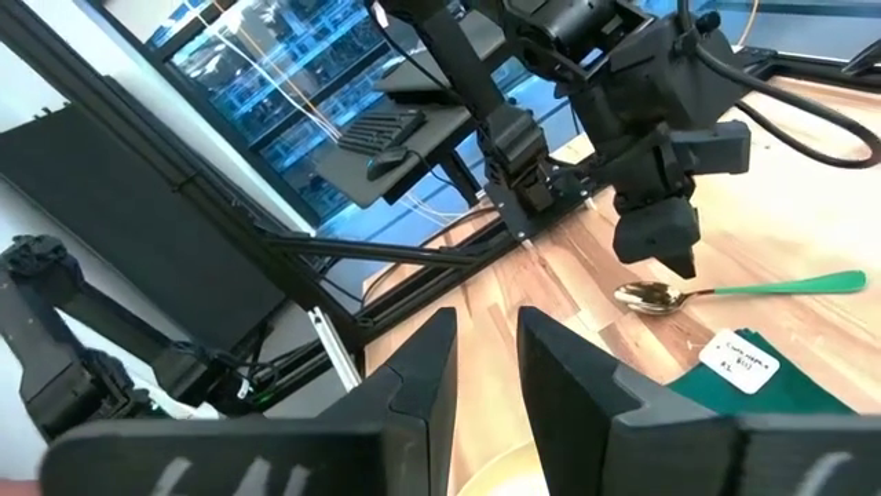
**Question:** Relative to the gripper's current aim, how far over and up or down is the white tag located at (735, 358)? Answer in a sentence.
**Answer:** Move 23.0 centimeters to the right and 16.2 centimeters down to align with the white tag located at (735, 358).

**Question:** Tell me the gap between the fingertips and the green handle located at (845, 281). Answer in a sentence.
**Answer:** It measures 42.9 centimeters.

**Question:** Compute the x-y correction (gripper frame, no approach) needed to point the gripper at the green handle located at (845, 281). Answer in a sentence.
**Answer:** The alignment correction needed for the green handle located at (845, 281) in gripper coordinates is 33.0 centimeters to the right and 10.4 centimeters down.

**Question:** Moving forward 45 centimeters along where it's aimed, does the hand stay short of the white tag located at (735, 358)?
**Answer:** No

